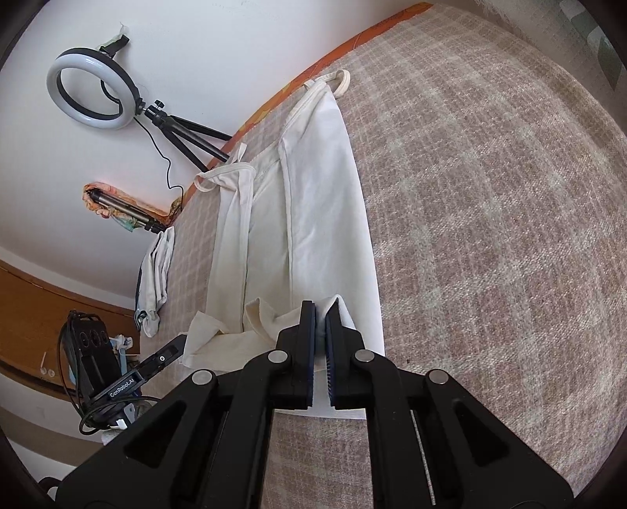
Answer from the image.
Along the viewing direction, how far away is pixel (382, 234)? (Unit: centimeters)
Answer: roughly 15.7 cm
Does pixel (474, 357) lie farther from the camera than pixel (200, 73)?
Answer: no
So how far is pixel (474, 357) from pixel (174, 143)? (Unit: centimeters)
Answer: roughly 53.2 cm
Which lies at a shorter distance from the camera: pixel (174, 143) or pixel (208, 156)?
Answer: pixel (174, 143)
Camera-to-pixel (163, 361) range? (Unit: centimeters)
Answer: roughly 21.1 cm
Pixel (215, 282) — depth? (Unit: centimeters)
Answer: roughly 26.4 cm
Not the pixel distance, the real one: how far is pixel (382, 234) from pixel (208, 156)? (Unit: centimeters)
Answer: roughly 53.6 cm
